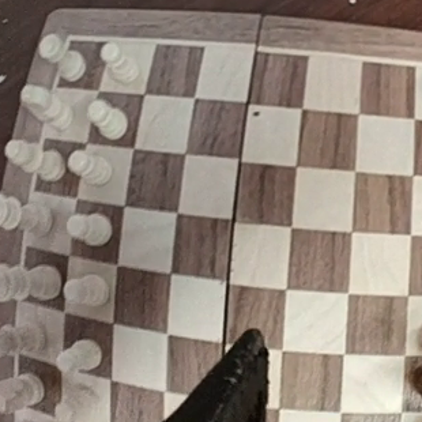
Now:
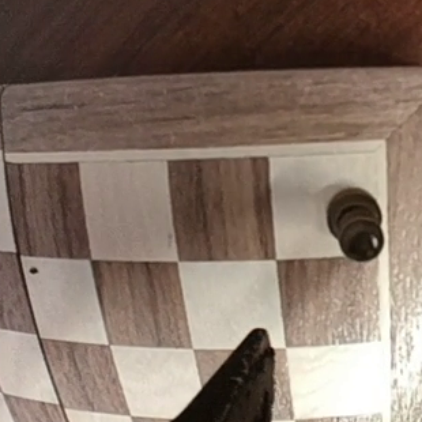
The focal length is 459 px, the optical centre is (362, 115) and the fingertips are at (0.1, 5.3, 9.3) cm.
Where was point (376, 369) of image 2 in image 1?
out of view
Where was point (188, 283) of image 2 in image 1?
[362, 128]
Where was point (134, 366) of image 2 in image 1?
[309, 184]
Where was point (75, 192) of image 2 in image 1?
[302, 71]
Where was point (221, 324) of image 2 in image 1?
[376, 156]
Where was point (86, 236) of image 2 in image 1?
[303, 95]
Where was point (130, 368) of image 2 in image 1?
[305, 185]
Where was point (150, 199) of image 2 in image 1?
[349, 79]
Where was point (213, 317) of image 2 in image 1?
[372, 151]
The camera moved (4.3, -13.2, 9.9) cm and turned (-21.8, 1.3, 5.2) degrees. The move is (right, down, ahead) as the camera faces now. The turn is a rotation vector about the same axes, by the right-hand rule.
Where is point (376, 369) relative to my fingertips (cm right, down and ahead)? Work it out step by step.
Same point in image 1: out of view, so can't triangulate
Depth by eye ≈ 13.3 cm
Right of the camera ≈ 0.5 cm
Down from the camera ≈ 8.2 cm
From the fingertips = (right, down, depth) − fingertips = (0.5, 8.2, 13.3) − (0.1, 5.3, 9.3) = (0.4, 2.9, 4.0) cm
Between the fingers? no
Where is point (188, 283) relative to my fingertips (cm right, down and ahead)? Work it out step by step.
Same point in image 1: (362, 128)
Lens distortion: noticeable, but triangulation still works here
Corrected for the turn = (362, 128) rotated by (21.8, -1.3, -5.2) degrees = (344, -53)
Shift in y = -53 − 283 = -336 px
Pixels from centre = -53 − 115 = -168 px
Depth = (focal length × move down − pixels from centre × move ahead) ÷ shift = (459 × (-13.2) − (-168) × 9.9) ÷ (-336) = (-6058.8 − (-1663.2)) ÷ (-336) = -4395.6 ÷ (-336) = 13.1 cm
Right of the camera ≈ -5.5 cm
Down from the camera ≈ 5.3 cm
From the fingertips = (right, down, depth) − fingertips = (-5.5, 5.3, 13.1) − (0.1, 5.3, 9.3) = (-5.6, 0.0, 3.8) cm
Between the fingers? no
